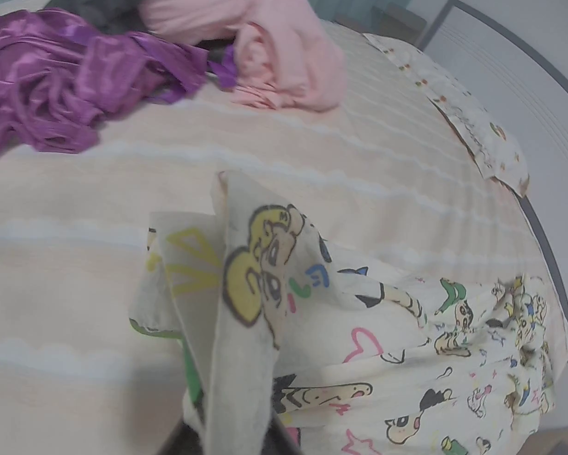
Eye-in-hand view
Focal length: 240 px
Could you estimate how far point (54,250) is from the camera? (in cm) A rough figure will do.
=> about 10 centimeters
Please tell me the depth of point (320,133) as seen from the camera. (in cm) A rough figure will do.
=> about 27 centimeters
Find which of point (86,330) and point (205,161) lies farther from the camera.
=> point (205,161)
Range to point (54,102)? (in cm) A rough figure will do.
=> about 12 centimeters
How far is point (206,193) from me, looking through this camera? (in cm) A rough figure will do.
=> about 16 centimeters
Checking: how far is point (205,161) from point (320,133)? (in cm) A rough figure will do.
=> about 14 centimeters
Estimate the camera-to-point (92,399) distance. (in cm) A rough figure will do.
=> about 7 centimeters
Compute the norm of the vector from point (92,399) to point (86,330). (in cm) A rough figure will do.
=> about 4 centimeters
